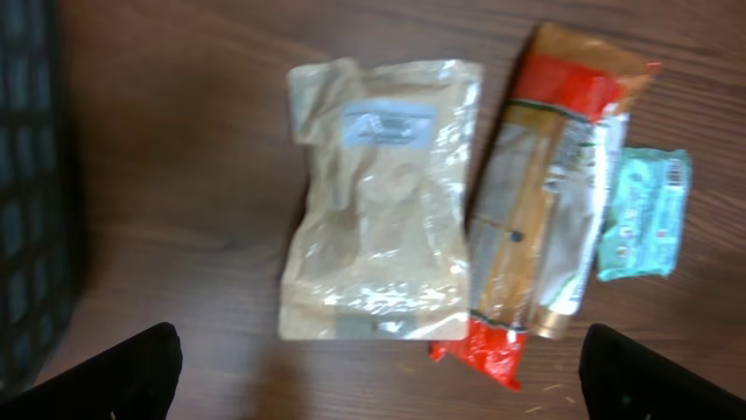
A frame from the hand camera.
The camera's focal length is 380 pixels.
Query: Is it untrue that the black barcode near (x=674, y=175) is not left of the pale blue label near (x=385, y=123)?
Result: no
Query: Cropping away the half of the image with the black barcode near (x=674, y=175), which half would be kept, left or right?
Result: left
